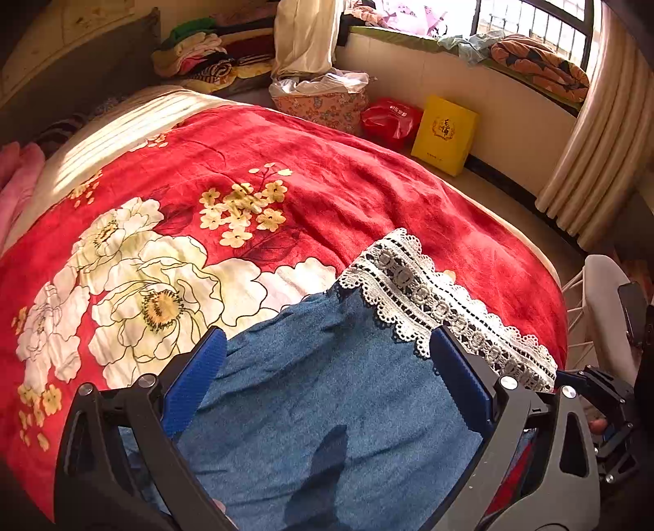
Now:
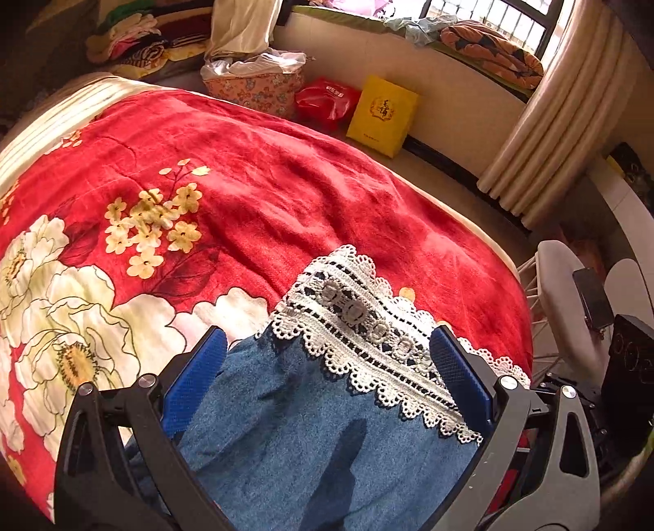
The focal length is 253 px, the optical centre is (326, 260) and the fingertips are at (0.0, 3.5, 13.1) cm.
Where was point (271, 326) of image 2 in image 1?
[338, 281]
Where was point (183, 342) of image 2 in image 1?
[264, 293]
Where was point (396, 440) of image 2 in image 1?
[429, 390]
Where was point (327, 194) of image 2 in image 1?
[387, 195]
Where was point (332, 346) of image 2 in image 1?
[384, 301]
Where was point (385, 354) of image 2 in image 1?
[425, 313]
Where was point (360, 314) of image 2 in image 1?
[407, 278]
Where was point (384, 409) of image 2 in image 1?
[421, 359]
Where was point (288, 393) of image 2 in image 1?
[345, 330]
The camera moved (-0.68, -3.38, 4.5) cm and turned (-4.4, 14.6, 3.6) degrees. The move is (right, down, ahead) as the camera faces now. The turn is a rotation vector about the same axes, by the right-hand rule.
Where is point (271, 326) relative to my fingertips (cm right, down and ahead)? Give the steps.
Match in image 1: (338, 281)
Lens distortion: small
With the camera's turn undone = (338, 281) rotated by (4.4, -14.6, -3.6) degrees = (274, 263)
Disparity in y = 263 − 326 = -63 px
Pixels from centre = 263 − 260 = 3 px
Depth = (focal length × move down − pixels from centre × move ahead) / disparity = (253 × (-3.38) − 3 × 4.5) / (-63) = (-855.14 − 13.5) / (-63) = -868.64 / (-63) = 13.8 cm
Right of the camera ≈ -3.2 cm
Down from the camera ≈ 3.8 cm
From the fingertips = (right, down, depth) − fingertips = (-3.2, 3.8, 13.8) − (0.0, 3.5, 13.1) = (-3.2, 0.3, 0.7) cm
Between the fingers? maybe
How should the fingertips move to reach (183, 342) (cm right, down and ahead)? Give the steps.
Match in image 1: (264, 293)
Lens distortion: too large to triangulate
Depth by eye ≈ 12.9 cm
Right of the camera ≈ -8.7 cm
Down from the camera ≈ 4.9 cm
From the fingertips = (right, down, depth) − fingertips = (-8.7, 4.9, 12.9) − (0.0, 3.5, 13.1) = (-8.7, 1.4, -0.2) cm
Between the fingers? no
